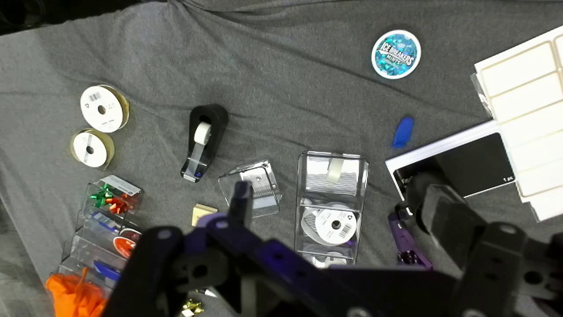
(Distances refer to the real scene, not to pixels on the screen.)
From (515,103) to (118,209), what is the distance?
0.832m

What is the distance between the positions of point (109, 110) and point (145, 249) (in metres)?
0.682

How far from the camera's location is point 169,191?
0.760 m

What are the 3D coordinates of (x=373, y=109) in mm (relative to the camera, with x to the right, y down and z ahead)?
(168, -93, 600)

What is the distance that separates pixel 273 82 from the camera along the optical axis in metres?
0.618

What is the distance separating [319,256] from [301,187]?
0.540 feet

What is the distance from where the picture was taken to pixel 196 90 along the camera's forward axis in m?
0.655

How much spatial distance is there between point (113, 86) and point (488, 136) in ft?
2.428

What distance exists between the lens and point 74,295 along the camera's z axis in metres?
0.795

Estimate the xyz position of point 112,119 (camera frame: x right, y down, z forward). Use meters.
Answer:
(-0.364, -0.087, 0.693)

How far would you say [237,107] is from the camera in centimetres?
65.1

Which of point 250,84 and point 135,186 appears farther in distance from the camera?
point 135,186

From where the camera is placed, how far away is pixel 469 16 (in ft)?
1.699

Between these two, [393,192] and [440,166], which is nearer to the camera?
[440,166]

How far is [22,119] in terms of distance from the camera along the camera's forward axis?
759 millimetres

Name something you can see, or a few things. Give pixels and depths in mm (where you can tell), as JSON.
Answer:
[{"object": "black tape dispenser", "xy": [204, 140], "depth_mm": 626}, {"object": "empty clear box", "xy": [257, 189]}, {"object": "white ribbon spool", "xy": [336, 226], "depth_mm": 669}]

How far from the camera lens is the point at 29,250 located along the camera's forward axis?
91.6 cm

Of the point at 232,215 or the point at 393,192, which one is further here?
the point at 393,192
